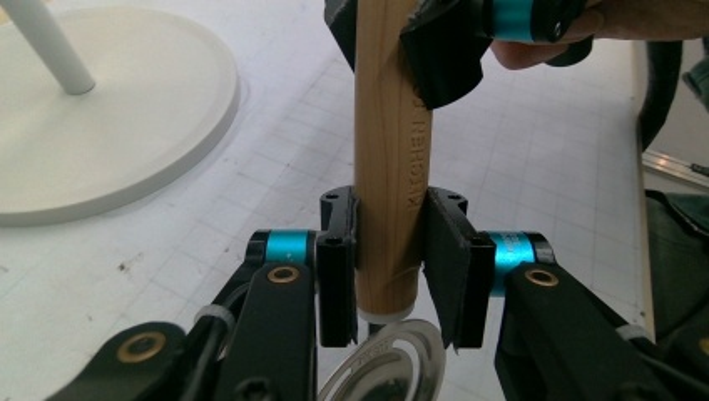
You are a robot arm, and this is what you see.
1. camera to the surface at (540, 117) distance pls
around 28 cm
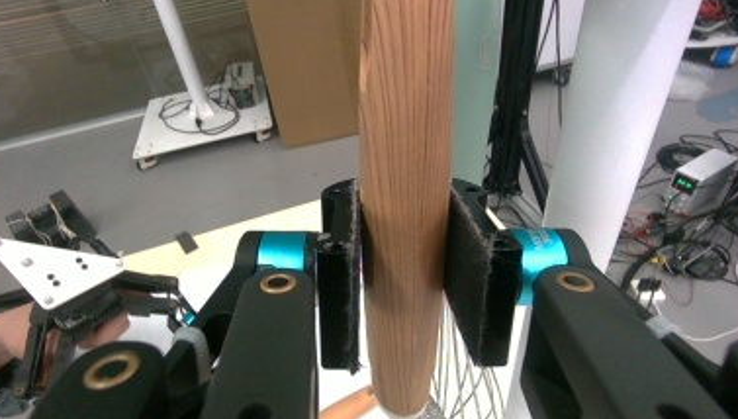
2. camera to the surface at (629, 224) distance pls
around 141 cm
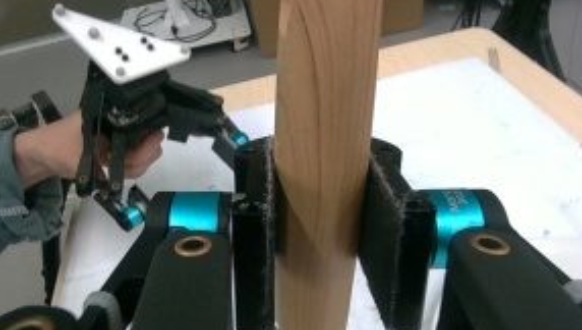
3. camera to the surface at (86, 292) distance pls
around 38 cm
